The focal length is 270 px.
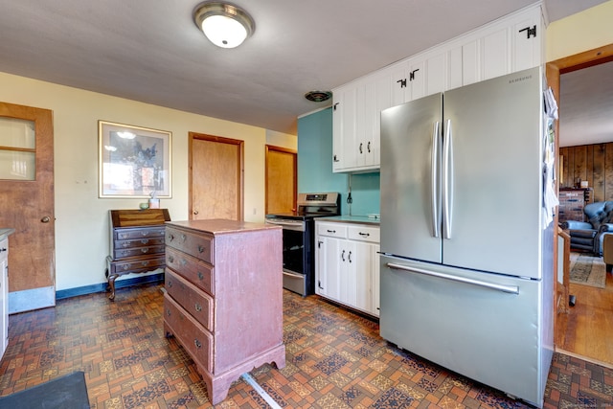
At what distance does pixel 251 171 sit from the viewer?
4.69 metres

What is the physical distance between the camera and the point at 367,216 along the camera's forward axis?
324 centimetres

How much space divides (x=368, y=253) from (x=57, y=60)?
3392mm

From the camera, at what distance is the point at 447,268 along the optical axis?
1.71 metres

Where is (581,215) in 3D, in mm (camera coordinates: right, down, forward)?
(6742, 281, 6629)

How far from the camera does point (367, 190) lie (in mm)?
3406

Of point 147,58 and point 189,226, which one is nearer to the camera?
point 189,226

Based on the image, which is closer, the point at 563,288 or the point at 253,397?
the point at 253,397

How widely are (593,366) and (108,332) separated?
3647mm

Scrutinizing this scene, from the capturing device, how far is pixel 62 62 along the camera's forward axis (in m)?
2.54

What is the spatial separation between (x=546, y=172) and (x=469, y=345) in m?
1.09

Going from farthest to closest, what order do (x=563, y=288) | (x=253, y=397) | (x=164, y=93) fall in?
(x=164, y=93) > (x=563, y=288) > (x=253, y=397)

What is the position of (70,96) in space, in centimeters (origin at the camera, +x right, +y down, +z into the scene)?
(-273, -125, 313)

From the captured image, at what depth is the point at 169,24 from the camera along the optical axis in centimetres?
197

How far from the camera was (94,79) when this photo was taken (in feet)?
9.49

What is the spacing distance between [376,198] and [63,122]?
147 inches

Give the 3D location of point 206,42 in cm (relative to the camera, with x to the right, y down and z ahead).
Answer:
(-81, -132, 220)

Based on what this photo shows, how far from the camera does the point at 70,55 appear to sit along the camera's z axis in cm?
241

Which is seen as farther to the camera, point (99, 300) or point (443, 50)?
point (99, 300)

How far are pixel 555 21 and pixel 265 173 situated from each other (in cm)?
396

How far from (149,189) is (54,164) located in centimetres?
98

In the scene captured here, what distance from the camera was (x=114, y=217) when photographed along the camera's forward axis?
3.19 metres

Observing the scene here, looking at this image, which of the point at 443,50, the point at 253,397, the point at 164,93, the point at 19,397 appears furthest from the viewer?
the point at 164,93
